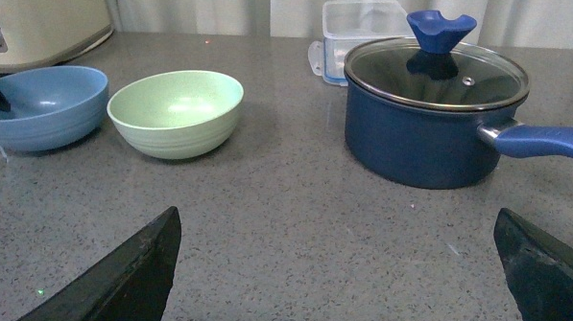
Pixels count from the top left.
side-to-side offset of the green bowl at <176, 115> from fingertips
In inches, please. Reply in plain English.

My estimate is 5.8 inches to the left.

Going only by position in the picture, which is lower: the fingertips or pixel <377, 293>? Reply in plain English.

Pixel <377, 293> is lower in the picture.

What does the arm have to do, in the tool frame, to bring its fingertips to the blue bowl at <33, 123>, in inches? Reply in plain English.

It's 9.9 inches to the left, 3.8 inches down and 9.0 inches forward in the gripper's frame.

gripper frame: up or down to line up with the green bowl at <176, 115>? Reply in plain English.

You'd move down.

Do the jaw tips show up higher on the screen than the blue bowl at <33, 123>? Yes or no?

No.

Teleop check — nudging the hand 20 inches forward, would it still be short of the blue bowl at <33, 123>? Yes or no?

No

